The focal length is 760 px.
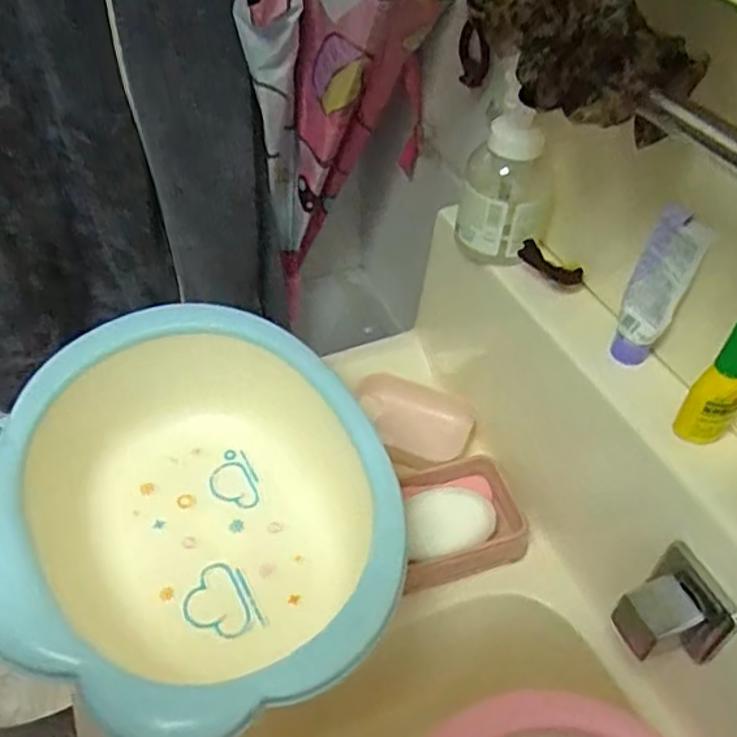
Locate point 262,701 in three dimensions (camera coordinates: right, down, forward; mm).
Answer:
(-62, 194, 451)

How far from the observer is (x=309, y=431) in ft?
2.032

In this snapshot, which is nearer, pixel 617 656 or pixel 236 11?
pixel 617 656

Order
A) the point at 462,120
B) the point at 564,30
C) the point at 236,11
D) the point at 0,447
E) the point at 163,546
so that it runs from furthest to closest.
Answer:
1. the point at 462,120
2. the point at 236,11
3. the point at 163,546
4. the point at 0,447
5. the point at 564,30

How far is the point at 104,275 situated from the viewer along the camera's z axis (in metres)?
0.874

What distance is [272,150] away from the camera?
0.817m

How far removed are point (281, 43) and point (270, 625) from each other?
513mm

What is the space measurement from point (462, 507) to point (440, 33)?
447 millimetres

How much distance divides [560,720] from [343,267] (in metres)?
0.745

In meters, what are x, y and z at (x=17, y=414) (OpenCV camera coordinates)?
(-0.256, 0.034, 0.563)

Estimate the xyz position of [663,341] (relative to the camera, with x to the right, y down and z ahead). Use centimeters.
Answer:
(21.0, -1.9, 53.1)

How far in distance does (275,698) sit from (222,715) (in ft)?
0.103

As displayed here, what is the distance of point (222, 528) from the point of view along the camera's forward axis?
613 millimetres

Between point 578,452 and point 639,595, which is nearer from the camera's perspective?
point 639,595

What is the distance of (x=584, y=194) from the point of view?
602 millimetres

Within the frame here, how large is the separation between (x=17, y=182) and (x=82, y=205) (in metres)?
0.070

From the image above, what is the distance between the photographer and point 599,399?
2.198ft

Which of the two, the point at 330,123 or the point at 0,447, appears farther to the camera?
the point at 330,123

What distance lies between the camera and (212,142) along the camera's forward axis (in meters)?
0.804

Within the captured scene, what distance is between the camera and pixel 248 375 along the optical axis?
0.624m

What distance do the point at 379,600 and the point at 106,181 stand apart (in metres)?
0.562

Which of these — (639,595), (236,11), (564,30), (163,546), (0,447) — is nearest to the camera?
(564,30)

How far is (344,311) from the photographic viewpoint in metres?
1.094
